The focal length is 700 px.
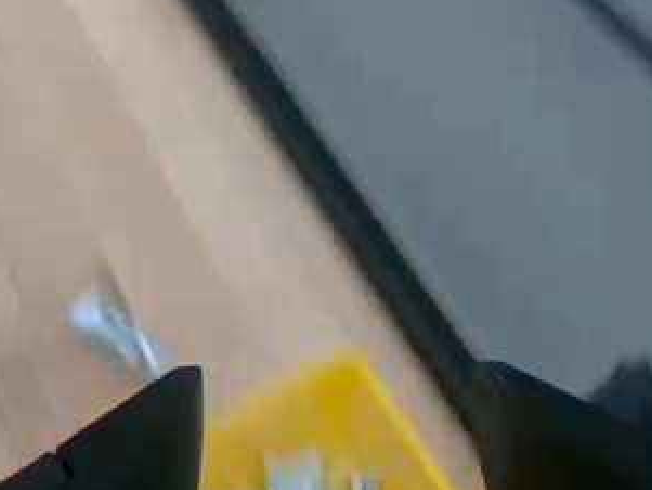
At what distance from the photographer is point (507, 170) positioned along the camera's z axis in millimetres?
1470

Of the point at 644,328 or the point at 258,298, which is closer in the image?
the point at 258,298

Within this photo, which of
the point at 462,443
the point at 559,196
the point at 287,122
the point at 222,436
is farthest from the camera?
the point at 559,196

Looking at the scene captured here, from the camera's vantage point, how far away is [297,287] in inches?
13.92

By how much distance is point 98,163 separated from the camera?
38.2cm

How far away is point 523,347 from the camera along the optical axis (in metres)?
1.274

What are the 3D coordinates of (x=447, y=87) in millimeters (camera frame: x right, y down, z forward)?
(260, -341, 1570)

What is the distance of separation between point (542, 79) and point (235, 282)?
1.403 meters

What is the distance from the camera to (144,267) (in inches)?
13.89

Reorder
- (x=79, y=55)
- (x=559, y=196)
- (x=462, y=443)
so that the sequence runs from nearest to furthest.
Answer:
(x=462, y=443)
(x=79, y=55)
(x=559, y=196)

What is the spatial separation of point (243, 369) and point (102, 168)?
0.141 meters

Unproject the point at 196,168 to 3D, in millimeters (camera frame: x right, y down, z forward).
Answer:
(-72, -42, 385)

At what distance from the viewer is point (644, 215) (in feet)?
4.707

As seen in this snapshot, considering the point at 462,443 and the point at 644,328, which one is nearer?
the point at 462,443

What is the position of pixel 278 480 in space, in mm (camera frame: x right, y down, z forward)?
(-21, 101, 298)

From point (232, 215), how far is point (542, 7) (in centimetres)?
154.8

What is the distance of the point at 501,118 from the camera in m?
1.537

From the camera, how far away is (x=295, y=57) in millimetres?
1586

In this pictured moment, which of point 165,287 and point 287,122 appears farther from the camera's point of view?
point 287,122

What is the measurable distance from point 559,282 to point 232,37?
1.068m

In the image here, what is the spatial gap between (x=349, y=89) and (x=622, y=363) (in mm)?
771

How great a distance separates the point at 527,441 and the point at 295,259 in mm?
277

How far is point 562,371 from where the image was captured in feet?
4.128
